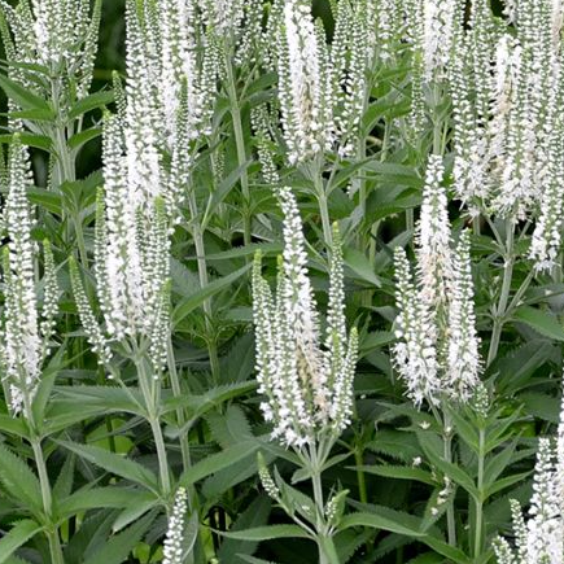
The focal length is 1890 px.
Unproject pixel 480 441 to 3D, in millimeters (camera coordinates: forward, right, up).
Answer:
(3728, 392, -315)

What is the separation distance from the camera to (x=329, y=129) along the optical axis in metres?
4.11

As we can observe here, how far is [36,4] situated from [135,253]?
3.44 ft

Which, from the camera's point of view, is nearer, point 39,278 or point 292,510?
point 292,510

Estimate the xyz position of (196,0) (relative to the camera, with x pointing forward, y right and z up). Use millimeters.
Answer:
(4640, -207, 682)

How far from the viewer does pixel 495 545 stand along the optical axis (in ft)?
11.3

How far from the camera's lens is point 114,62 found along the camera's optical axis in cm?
923

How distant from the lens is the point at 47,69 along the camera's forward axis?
4394 mm

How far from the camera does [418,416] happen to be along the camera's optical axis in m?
3.96

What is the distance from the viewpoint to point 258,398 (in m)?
4.43

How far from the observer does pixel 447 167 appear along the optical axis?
15.0 feet

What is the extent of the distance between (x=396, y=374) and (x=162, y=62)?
2.89ft

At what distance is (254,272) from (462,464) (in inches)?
33.9

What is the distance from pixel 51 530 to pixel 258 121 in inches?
50.7

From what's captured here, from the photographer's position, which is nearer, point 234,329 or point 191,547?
point 191,547

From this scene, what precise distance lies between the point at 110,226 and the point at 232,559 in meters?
0.87

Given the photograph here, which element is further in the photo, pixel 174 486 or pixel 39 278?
pixel 39 278

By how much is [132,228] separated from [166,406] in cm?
40

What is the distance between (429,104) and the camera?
14.8 ft

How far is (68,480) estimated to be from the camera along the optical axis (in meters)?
3.99

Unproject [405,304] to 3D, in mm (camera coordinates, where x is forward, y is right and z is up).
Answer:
(3620, 236, -42)
